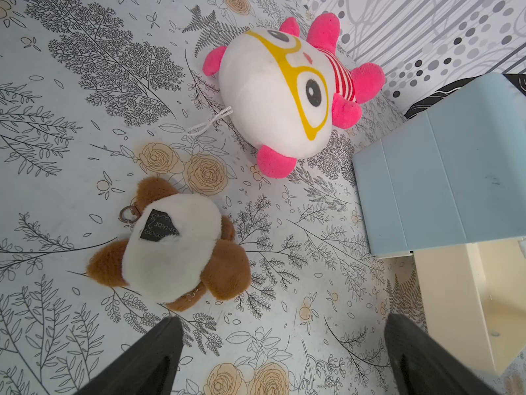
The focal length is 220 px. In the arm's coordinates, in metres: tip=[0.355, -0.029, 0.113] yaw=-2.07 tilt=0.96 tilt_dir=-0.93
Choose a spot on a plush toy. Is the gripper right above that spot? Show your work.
Plush toy: at (181, 257)
Where the gripper would land: (214, 309)
Error right in the picture ≈ -0.034 m
Error up in the picture ≈ 0.031 m
Picture right, in the arm's axes = (cos(yaw), sin(yaw)) = (cos(-2.07), sin(-2.07)) = (-0.479, -0.878)
Picture up, in the arm's axes = (-sin(yaw), cos(yaw)) = (0.878, -0.479)
Move = error right * picture right + error up * picture up = -0.034 * (-0.479, -0.878) + 0.031 * (0.878, -0.479) = (0.044, 0.015) m
New position = tip + move = (0.355, -0.029) + (0.044, 0.015) = (0.399, -0.014) m
Distance to move = sqrt(0.044^2 + 0.015^2) = 0.046 m
Lined up (within 0.02 m)? 0.046 >= 0.02, so no
